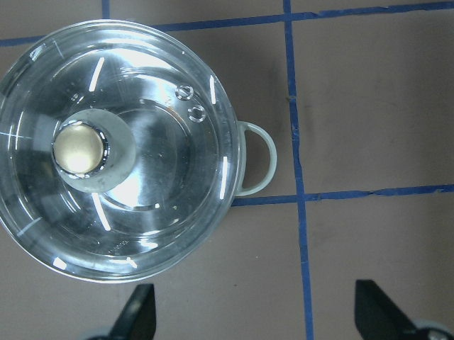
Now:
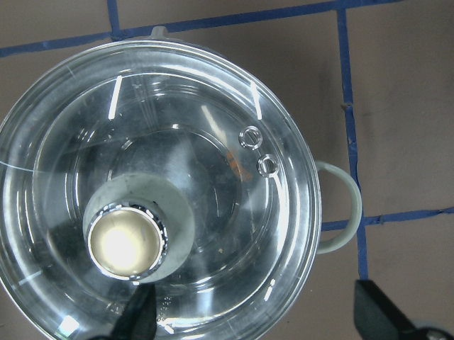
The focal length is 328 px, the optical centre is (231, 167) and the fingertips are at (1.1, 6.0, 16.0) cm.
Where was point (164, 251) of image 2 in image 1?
[104, 158]
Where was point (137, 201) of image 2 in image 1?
[91, 121]
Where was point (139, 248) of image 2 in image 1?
[87, 152]
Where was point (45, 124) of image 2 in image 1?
[41, 78]
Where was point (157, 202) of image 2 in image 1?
[108, 130]
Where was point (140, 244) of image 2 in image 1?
[88, 149]
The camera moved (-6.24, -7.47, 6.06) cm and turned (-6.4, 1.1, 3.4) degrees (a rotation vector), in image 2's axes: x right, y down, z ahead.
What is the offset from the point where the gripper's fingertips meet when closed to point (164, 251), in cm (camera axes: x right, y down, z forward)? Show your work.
Same point in image 1: (104, 158)
Lens distortion: small
Without the rotation = (104, 158) rotated by (6.4, -1.1, -3.4) degrees = (94, 129)
Parallax in y = 129 - 251 = -122 px
Pixels from centre = 129 - 167 = -38 px
Depth = (focal length * move down - pixels from centre * move ahead) / parallax = (328 * (-7.47) - (-38) * 6.06) / (-122) = (-2450.16 - (-230.28)) / (-122) = -2219.88 / (-122) = 18.2 cm
Right of the camera = (x - centre x) * depth / focal length = (164 - 231) * 18.2 / 328 = -3.7 cm
Down from the camera = (y - centre y) * depth / focal length = (251 - 167) * 18.2 / 328 = 4.7 cm
Offset = (right, down, depth) - fingertips = (-3.7, 4.7, 18.2) - (1.1, 6.0, 16.0) = (-4.8, -1.3, 2.2) cm
Between the fingers? no
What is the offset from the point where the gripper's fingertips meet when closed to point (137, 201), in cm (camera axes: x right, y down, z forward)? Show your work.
Same point in image 1: (91, 121)
Lens distortion: small
Without the rotation = (91, 121) rotated by (6.4, -1.1, -3.4) degrees = (77, 91)
Parallax in y = 91 - 201 = -110 px
Pixels from centre = 91 - 167 = -76 px
Depth = (focal length * move down - pixels from centre * move ahead) / parallax = (328 * (-7.47) - (-76) * 6.06) / (-110) = (-2450.16 - (-460.56)) / (-110) = -1989.6 / (-110) = 18.1 cm
Right of the camera = (x - centre x) * depth / focal length = (137 - 231) * 18.1 / 328 = -5.2 cm
Down from the camera = (y - centre y) * depth / focal length = (201 - 167) * 18.1 / 328 = 1.9 cm
Offset = (right, down, depth) - fingertips = (-5.2, 1.9, 18.1) - (1.1, 6.0, 16.0) = (-6.3, -4.1, 2.1) cm
Between the fingers? no
